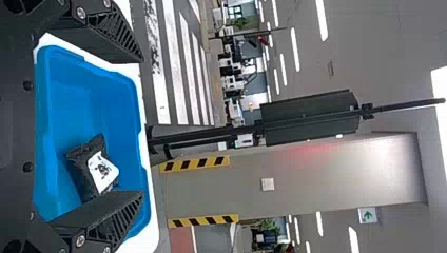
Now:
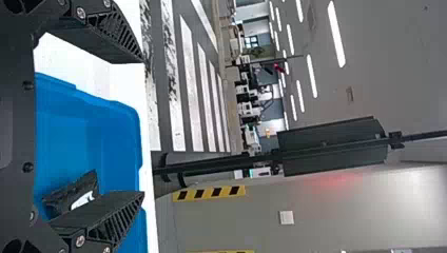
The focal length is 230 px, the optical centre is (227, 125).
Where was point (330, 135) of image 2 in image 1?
[309, 107]
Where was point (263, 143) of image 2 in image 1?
[246, 117]
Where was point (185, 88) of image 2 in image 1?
[168, 60]
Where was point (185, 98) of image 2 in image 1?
[168, 71]
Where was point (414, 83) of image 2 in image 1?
[389, 58]
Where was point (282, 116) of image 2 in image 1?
[265, 90]
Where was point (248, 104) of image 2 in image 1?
[231, 78]
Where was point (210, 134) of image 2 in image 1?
[194, 107]
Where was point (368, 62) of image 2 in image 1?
[349, 37]
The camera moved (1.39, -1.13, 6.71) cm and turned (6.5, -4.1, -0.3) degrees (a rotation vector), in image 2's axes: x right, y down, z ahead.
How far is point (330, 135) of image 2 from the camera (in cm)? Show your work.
Match in image 1: (309, 107)
Lens distortion: small
Corrected for the turn = (309, 107) rotated by (-6.5, 4.1, 0.3) degrees = (328, 133)
Shift in x = 328 - 330 = -2 px, too small to triangulate
Depth by eye ≈ 162.3 cm
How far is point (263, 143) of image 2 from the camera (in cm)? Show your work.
Match in image 1: (246, 117)
Lens distortion: small
Corrected for the turn = (246, 117) rotated by (-6.5, 4.1, 0.3) degrees = (263, 143)
Shift in x = 263 - 263 = 0 px, too small to triangulate
Depth by eye ≈ 898.2 cm
